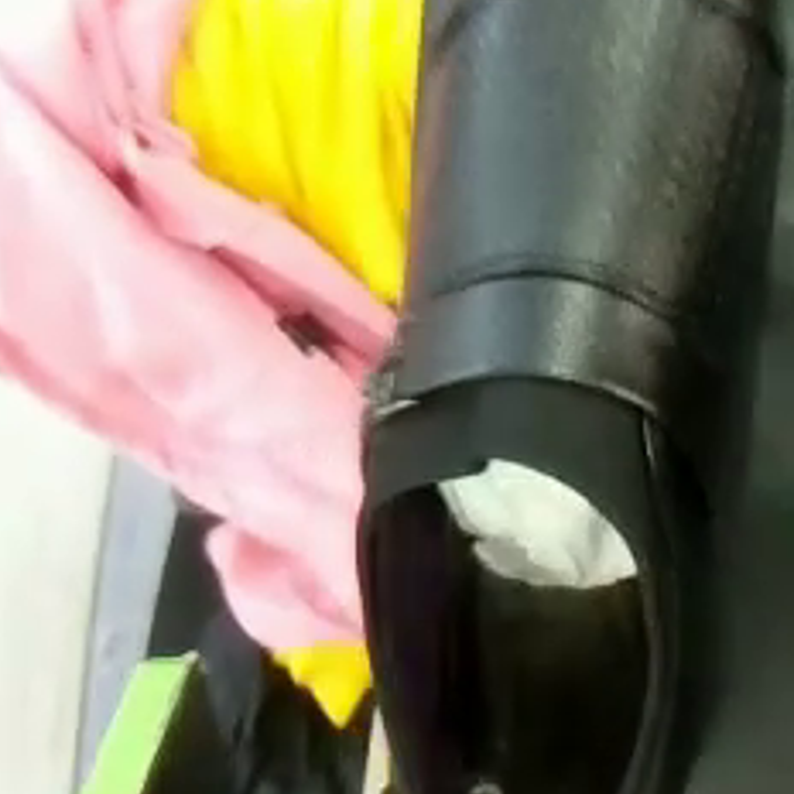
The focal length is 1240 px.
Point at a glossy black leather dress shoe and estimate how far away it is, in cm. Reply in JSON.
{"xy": [569, 374], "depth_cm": 23.5}
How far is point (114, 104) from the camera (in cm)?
68.6
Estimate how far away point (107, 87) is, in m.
0.68
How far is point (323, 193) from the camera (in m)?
0.68
